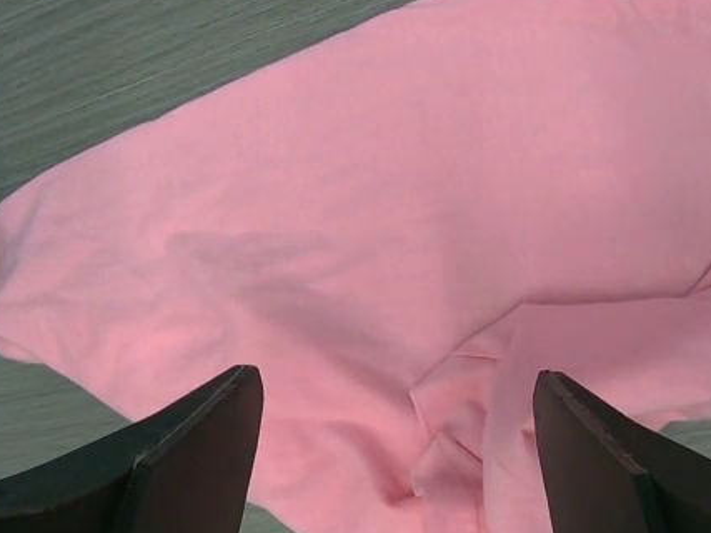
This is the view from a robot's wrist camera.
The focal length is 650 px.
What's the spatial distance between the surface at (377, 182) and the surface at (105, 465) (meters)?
0.264m
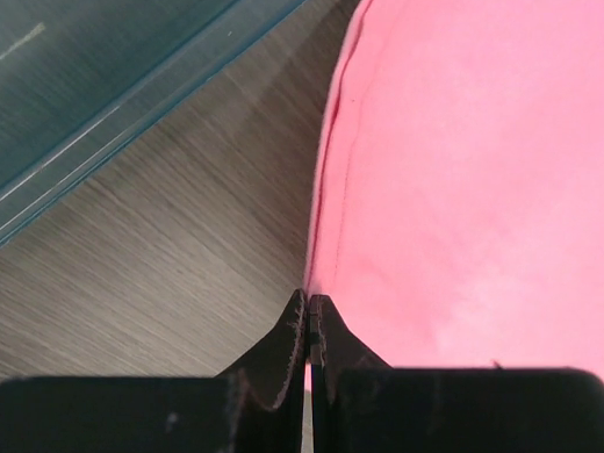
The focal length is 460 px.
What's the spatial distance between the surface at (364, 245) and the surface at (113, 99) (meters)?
0.155m
